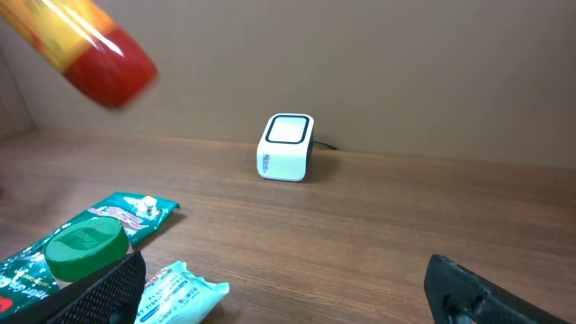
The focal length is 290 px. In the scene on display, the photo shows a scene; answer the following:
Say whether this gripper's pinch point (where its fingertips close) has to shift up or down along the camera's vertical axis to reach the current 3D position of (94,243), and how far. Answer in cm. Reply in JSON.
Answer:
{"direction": "down", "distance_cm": 4.1}

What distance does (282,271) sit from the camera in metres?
0.337

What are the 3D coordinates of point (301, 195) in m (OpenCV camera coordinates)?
(0.026, 0.058, 0.483)

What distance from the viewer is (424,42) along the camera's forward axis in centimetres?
51.1

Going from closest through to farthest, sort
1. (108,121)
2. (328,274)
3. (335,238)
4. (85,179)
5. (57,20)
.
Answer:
(57,20)
(328,274)
(335,238)
(85,179)
(108,121)

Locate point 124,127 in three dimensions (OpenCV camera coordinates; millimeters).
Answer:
(-443, -92, 800)

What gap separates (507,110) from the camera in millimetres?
521

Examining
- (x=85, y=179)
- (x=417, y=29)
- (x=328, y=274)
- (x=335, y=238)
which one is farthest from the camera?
(x=85, y=179)

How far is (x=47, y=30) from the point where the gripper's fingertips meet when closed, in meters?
0.197

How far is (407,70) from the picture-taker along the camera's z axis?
0.539m

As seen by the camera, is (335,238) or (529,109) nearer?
(335,238)

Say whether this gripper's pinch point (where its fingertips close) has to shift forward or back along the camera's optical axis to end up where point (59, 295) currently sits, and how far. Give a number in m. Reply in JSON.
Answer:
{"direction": "back", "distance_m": 0.030}

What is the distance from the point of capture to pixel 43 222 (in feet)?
1.450

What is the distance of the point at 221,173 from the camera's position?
569 millimetres

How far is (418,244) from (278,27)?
0.456 m

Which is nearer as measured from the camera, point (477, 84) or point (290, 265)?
point (290, 265)

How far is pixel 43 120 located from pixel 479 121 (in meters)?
1.147

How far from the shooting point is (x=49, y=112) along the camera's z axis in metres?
0.857

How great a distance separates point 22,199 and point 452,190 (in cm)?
73.9

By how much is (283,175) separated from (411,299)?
0.287m

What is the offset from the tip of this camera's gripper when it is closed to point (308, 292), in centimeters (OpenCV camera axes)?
(2.4, 10.5, 21.3)

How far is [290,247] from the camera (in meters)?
0.373

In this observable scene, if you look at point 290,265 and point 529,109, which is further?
point 529,109

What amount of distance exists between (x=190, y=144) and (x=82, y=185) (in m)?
0.240

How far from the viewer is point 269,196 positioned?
19.05 inches

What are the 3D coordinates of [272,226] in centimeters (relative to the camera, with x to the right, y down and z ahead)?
(-1.9, 9.3, 41.3)

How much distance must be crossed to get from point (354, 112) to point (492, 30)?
0.263 meters
